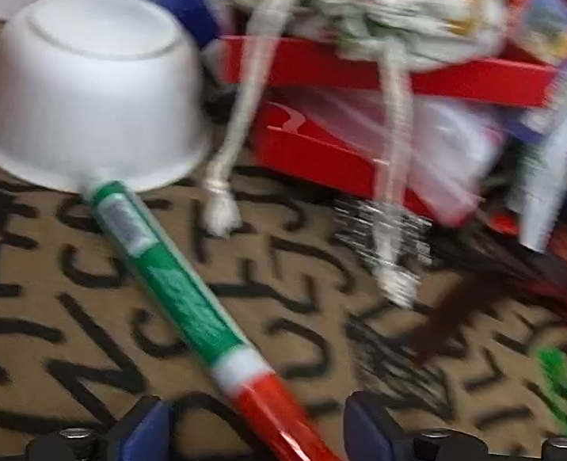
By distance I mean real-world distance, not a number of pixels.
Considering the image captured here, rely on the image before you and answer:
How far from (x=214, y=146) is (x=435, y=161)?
102mm

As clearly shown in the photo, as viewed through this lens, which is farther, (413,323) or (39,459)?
(413,323)

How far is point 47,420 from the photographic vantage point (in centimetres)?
15.2

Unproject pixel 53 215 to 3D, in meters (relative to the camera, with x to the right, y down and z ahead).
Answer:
(-0.085, -0.006, 0.208)

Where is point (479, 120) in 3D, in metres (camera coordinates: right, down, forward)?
(0.085, -0.048, 0.246)

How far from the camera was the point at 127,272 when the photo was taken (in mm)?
202

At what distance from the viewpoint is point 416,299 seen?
0.801 ft

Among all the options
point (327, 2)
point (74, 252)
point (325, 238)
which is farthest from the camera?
point (325, 238)

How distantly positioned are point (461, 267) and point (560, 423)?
0.283 feet

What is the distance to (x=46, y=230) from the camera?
202 mm

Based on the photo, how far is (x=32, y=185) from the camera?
21.7cm

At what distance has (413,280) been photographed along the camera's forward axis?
246 millimetres

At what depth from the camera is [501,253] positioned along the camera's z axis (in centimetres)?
29.0

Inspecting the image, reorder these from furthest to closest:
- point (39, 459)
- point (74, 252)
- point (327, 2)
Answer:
point (74, 252), point (327, 2), point (39, 459)

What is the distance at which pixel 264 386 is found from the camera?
6.78 inches

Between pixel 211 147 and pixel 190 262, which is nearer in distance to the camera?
pixel 190 262

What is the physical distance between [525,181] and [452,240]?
0.163ft

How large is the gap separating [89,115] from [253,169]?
0.271 feet

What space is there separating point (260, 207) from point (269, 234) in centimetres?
1.4

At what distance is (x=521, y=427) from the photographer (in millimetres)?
216

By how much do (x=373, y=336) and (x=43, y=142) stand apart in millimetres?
148

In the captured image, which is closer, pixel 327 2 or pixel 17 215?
pixel 327 2

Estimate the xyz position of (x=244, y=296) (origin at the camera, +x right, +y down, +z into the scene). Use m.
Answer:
(-0.014, 0.024, 0.213)
